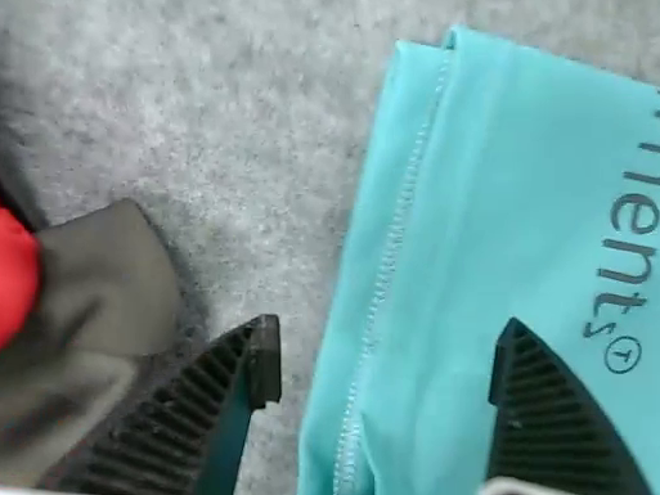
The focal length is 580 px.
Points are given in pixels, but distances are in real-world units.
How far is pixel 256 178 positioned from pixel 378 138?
0.112 ft

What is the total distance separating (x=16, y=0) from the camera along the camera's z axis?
138 mm

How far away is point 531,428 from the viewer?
0.097 m

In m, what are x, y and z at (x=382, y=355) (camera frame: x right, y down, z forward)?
(0.014, 0.029, 0.162)

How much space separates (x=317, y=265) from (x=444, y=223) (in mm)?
36

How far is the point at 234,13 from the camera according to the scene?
0.146 meters

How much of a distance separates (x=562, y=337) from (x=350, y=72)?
0.093 m

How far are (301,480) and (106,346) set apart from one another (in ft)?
0.235

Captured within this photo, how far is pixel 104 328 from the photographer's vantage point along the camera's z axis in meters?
0.130

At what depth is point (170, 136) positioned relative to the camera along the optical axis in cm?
15.0

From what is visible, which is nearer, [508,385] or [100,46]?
[508,385]

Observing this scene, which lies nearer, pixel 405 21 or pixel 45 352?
pixel 45 352

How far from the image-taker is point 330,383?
164 millimetres

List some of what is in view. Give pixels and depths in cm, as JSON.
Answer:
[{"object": "cloth", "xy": [94, 307], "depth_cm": 12.9}]

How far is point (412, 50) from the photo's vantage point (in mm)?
150

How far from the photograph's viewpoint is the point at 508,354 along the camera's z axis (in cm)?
11.7

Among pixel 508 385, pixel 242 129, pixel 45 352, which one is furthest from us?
pixel 242 129

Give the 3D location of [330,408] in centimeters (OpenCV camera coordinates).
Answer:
(0.0, 4.4, 16.5)
